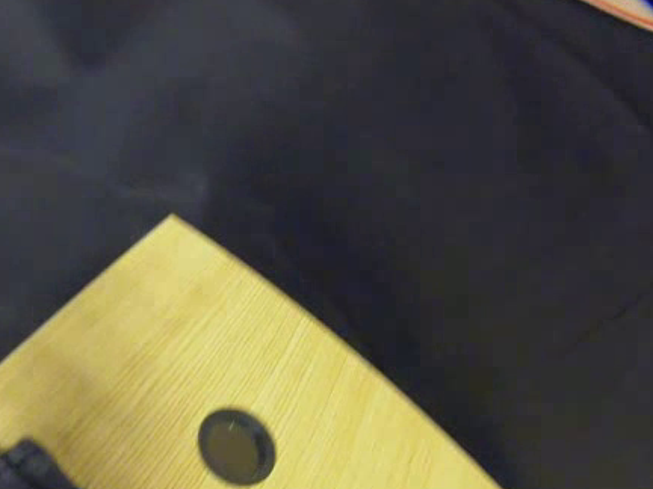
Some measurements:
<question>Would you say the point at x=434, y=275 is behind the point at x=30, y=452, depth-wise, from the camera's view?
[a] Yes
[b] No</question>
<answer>a</answer>
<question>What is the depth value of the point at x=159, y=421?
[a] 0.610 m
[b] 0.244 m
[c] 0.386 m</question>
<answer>b</answer>
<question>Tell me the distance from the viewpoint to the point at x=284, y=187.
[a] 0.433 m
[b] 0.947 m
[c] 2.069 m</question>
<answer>a</answer>
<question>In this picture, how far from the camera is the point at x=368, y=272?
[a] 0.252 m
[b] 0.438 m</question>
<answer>b</answer>
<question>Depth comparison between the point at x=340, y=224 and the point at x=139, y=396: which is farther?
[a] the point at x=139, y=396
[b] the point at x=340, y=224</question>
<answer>b</answer>
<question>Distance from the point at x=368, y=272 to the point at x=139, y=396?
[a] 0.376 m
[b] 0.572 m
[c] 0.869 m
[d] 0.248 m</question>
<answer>d</answer>
